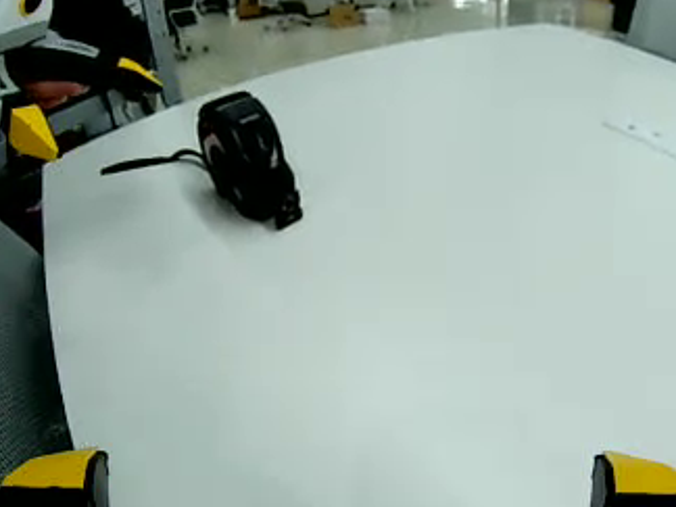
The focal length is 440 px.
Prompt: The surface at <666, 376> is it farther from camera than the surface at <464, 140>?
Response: No

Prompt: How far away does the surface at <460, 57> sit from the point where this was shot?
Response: 62.8 centimeters

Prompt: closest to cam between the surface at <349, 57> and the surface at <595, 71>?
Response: The surface at <595, 71>

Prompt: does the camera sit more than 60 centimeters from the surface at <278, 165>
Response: No

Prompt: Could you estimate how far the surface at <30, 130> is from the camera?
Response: 23.6 centimeters

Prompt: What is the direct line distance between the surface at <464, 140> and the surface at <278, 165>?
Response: 18.8 centimeters

